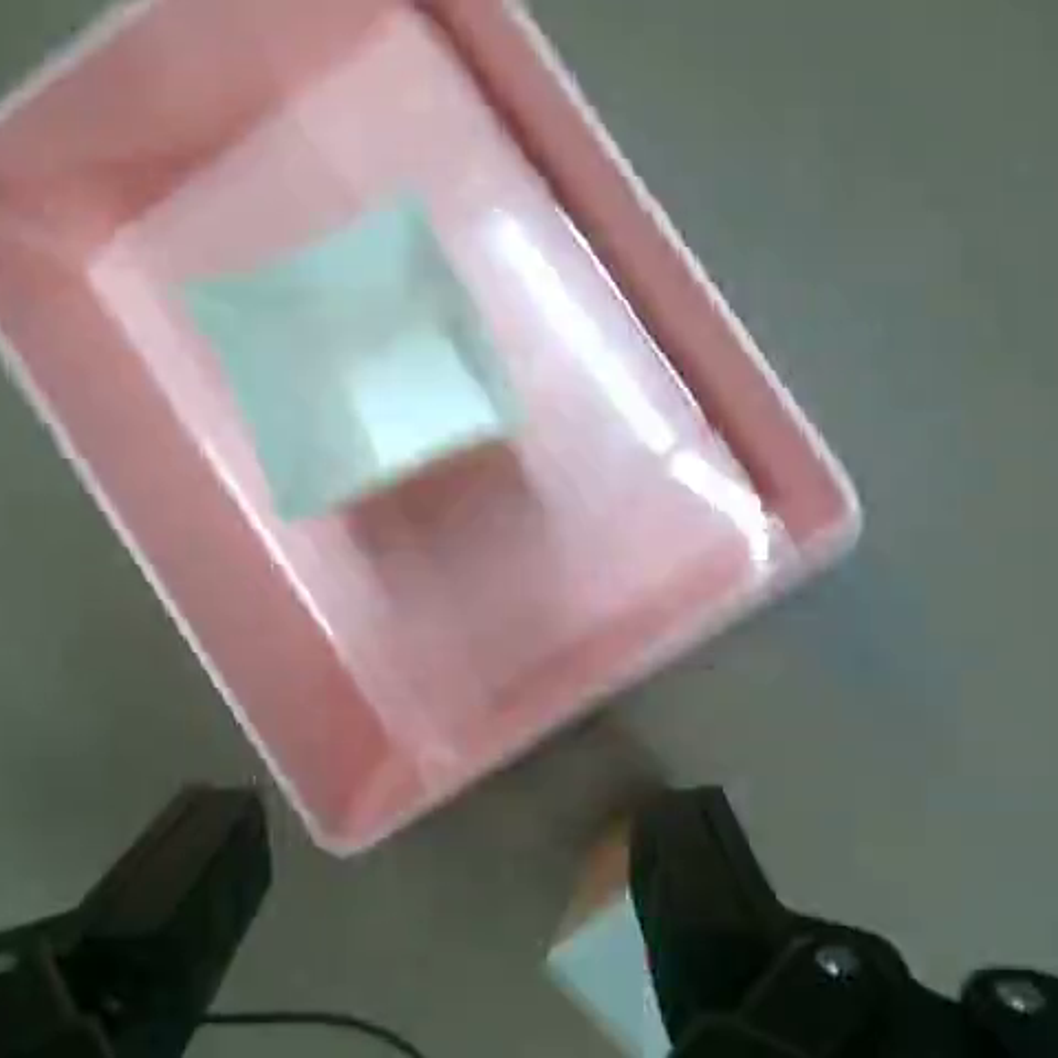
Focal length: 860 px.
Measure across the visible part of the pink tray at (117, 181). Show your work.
Physical span ≈ 23.8 cm
Edge pixels: (113, 524), (633, 180)
Apparent span = √((633 − 113)² + (524 − 180)²) = 623 px
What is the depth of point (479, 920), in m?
0.43
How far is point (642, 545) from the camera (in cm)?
40.7
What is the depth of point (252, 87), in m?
0.39
